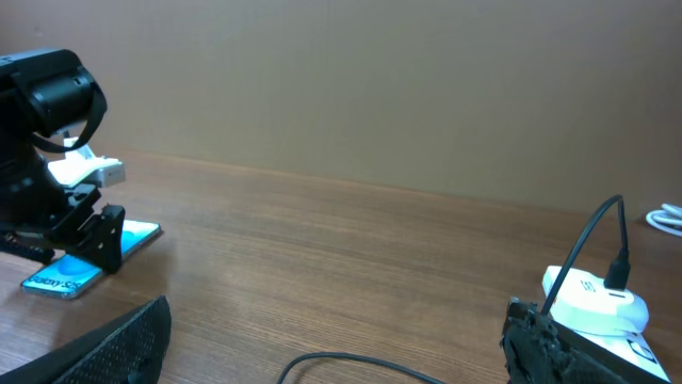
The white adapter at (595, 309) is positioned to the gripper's right.
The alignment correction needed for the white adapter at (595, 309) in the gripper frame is 21.6 cm to the right and 13.9 cm down.
